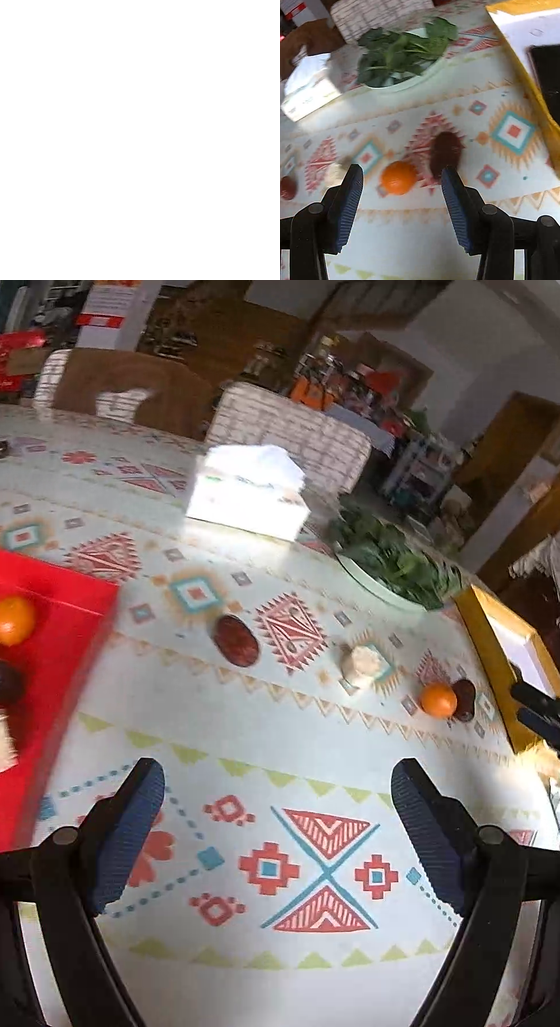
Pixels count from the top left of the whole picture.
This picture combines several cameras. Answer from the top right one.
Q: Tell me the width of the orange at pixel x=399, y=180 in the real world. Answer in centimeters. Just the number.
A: 3.4
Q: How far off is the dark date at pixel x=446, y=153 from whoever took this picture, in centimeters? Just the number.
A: 18.7
